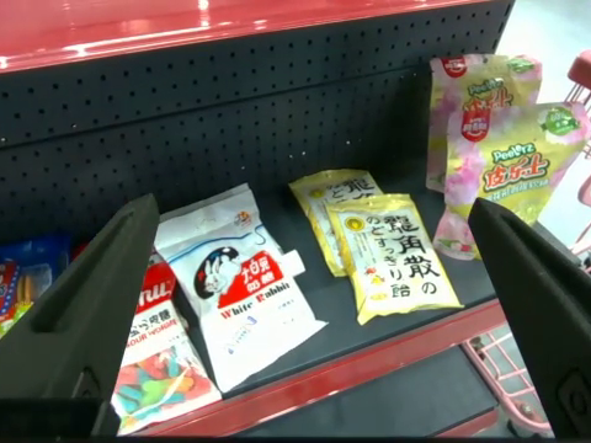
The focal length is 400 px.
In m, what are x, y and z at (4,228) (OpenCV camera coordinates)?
(-0.370, 0.009, 0.501)

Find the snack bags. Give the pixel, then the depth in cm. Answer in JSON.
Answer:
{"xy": [393, 251], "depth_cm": 52.6}

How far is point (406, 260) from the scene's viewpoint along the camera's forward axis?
519 mm

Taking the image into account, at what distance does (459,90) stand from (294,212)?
28.8 centimetres

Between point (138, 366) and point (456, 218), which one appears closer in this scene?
point (138, 366)

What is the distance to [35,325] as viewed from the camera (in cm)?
7.7

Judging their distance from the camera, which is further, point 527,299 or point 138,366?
point 138,366

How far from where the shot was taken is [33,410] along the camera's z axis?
0.195 ft

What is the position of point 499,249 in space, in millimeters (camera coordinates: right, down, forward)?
(56, 8, 112)

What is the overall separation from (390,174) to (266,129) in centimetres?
21.9

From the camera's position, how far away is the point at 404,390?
32.11 inches

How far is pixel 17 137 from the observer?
0.440 m

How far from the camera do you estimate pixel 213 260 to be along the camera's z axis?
47.9 centimetres

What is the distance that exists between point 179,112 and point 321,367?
0.347 meters

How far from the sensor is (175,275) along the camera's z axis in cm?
47.1

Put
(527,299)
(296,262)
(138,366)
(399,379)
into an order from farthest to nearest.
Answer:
1. (399,379)
2. (296,262)
3. (138,366)
4. (527,299)

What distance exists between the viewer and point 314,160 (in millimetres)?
627

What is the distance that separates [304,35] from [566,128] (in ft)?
1.066
